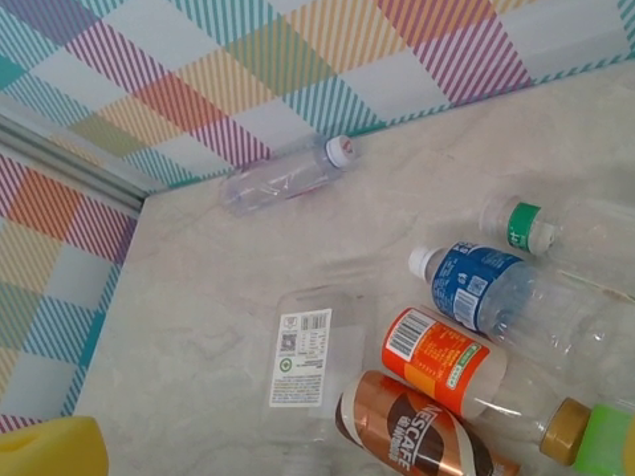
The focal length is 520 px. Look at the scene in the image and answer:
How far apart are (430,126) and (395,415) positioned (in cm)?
30.7

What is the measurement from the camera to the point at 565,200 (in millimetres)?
410

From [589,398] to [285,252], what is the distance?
36.0 centimetres

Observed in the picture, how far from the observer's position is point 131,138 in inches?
30.05

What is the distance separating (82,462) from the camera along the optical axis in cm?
9.0

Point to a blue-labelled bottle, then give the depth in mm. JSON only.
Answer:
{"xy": [479, 287], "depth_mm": 361}

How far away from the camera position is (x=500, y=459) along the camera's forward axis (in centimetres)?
33.5

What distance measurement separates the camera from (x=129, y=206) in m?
0.926

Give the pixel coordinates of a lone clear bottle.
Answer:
[284,178]

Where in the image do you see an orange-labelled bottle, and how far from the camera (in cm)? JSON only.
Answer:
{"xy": [440, 354], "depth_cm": 36.3}

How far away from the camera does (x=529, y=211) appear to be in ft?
1.232

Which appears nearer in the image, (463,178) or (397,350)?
(397,350)

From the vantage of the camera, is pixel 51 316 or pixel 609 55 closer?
pixel 609 55

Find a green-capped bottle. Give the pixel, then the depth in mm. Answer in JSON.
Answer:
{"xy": [599, 236], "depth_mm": 369}

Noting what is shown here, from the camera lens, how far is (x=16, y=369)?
2.540 ft

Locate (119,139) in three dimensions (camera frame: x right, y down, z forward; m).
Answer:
(-0.284, -0.142, 0.774)

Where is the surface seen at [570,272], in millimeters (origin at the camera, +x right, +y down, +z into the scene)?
(180, 24, 356)

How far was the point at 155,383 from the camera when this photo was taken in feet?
2.182

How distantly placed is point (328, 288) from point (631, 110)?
0.320 meters

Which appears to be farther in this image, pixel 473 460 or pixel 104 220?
pixel 104 220

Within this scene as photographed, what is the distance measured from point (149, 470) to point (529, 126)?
1.817 ft

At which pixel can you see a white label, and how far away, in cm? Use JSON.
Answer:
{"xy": [309, 354], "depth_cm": 45.2}
